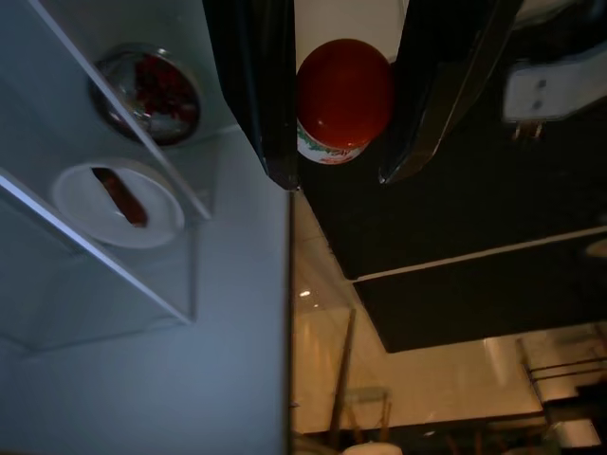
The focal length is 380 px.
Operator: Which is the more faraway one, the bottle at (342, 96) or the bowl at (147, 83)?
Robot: the bowl
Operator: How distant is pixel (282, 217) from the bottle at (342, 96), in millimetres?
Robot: 466 millimetres
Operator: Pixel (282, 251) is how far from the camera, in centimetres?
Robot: 51.6 centimetres
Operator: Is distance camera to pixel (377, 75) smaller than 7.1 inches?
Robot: yes
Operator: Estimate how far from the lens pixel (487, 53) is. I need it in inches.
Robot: 2.5 inches
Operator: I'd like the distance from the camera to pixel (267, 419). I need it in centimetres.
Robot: 39.7 centimetres
